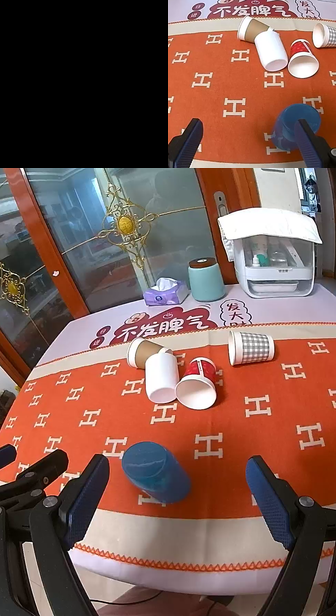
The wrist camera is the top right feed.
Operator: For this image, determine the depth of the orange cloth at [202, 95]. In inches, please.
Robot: The camera sees the orange cloth at [202, 95] at a depth of 14.1in.
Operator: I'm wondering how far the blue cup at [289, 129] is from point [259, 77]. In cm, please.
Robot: The distance separating point [259, 77] and the blue cup at [289, 129] is roughly 19.3cm.
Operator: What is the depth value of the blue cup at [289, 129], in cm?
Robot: The camera sees the blue cup at [289, 129] at a depth of 21.2cm.
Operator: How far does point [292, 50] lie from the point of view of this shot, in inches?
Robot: The range from the camera to point [292, 50] is 14.5in.
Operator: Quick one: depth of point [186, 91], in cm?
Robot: Seen from the camera, point [186, 91] lies at a depth of 36.4cm.
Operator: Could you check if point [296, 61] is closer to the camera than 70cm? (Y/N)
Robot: Y.
